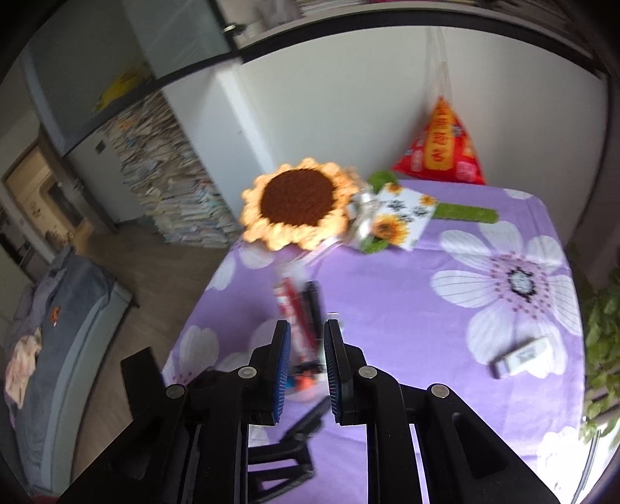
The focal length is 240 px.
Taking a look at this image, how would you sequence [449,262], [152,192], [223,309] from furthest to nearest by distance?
[152,192], [223,309], [449,262]

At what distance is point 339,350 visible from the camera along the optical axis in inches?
3.77

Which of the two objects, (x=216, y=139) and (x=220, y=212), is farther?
(x=220, y=212)

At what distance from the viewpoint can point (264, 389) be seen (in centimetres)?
7.6

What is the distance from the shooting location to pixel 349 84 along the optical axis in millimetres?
442

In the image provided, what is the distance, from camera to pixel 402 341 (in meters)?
0.239

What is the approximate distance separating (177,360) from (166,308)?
104.0 cm

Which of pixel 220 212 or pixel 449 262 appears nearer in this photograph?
pixel 449 262

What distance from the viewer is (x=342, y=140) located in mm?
579

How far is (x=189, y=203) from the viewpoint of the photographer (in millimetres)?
1090

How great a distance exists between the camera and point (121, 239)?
83.70 inches

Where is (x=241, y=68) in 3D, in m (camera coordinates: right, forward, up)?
(-0.180, 0.465, 0.532)

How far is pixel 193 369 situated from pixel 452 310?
0.347m

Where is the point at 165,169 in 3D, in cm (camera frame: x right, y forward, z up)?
(-69.0, 94.0, 46.0)

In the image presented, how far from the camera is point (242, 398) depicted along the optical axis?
0.068m

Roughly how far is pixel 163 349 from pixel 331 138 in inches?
45.75

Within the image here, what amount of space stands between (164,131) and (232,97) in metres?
0.468

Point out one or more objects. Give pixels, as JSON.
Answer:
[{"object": "eraser", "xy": [523, 357]}]
